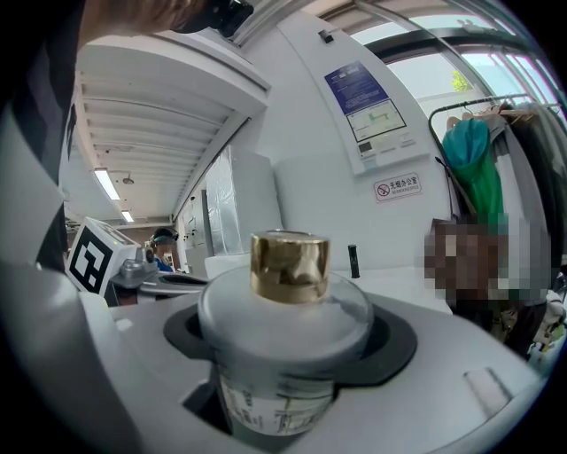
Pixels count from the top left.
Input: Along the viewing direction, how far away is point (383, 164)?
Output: 55.5cm.
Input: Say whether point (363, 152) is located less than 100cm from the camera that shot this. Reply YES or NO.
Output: YES.
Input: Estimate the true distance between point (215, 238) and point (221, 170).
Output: 46.6cm.
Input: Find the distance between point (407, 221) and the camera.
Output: 53.6cm.
